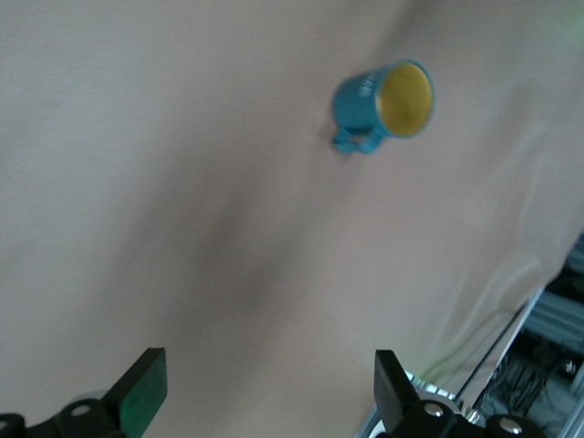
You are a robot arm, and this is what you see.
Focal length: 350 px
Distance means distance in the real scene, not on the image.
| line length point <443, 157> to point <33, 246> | 53.5 cm |
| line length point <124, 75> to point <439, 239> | 49.2 cm |
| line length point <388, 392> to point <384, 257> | 41.6 cm |
